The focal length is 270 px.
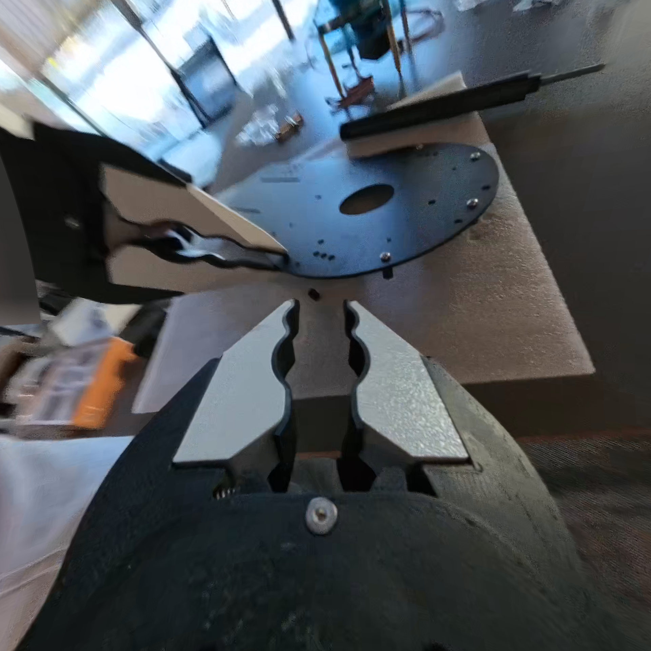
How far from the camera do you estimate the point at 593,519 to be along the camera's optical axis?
757 millimetres

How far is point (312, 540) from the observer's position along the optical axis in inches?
1.86

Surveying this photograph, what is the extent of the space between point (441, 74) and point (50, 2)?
13.649 feet

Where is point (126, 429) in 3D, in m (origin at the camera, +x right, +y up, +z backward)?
(-0.585, -0.306, -0.804)

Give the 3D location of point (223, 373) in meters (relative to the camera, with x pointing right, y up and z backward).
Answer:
(-0.033, -0.016, -0.088)

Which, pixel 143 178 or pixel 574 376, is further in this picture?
pixel 143 178

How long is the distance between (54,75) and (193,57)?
2123 millimetres

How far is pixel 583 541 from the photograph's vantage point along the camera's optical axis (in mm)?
741

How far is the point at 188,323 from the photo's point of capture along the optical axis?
0.263 m

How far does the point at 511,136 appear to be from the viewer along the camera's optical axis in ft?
0.633

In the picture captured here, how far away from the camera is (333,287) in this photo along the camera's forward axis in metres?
0.201

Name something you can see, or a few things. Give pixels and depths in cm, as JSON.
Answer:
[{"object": "dark table", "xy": [581, 176], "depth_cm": 15.7}, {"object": "pale grey felt mat", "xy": [493, 310], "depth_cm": 14.4}]

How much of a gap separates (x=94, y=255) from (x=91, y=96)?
445.2 cm

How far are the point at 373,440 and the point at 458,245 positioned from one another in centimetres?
14.7

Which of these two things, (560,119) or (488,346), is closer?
(488,346)

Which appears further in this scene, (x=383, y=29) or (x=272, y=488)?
(x=383, y=29)

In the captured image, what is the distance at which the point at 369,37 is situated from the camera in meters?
0.270

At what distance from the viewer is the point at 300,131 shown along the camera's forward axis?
0.351 metres
